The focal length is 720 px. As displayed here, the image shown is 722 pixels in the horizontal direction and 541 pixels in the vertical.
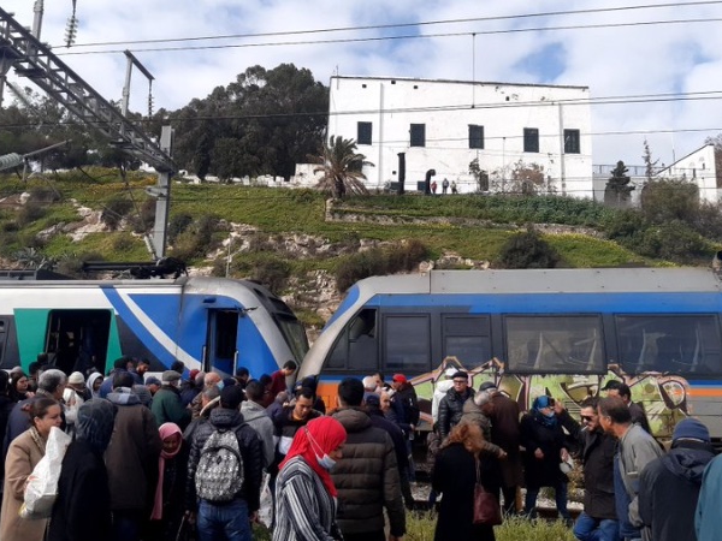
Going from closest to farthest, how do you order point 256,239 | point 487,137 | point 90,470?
point 90,470
point 256,239
point 487,137

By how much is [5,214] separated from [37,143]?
1161 cm

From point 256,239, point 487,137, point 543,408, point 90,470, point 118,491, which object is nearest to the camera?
point 90,470

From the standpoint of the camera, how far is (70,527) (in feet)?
13.9

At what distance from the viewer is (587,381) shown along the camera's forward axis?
1220 centimetres

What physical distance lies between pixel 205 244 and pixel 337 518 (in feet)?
115

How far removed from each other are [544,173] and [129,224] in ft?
87.6

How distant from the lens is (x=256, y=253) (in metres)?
37.3

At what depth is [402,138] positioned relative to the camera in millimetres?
47674

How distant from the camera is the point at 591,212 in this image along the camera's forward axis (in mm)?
41818

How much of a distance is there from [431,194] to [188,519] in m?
39.2

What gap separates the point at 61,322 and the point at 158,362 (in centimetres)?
240

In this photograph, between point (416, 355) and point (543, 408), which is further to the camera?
point (416, 355)

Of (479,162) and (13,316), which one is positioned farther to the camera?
(479,162)

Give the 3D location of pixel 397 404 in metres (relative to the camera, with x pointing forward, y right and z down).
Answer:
(9.61, 0.48, 1.78)

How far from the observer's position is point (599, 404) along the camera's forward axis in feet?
19.3

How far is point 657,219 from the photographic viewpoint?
1644 inches

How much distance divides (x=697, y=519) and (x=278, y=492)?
236 cm

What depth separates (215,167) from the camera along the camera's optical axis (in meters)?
53.7

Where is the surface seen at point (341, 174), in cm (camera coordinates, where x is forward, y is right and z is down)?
(4289, -120, -568)

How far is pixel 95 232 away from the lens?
44.2 meters

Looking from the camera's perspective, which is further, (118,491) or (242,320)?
(242,320)

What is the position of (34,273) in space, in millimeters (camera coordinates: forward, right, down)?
(14712, -6831, 62)
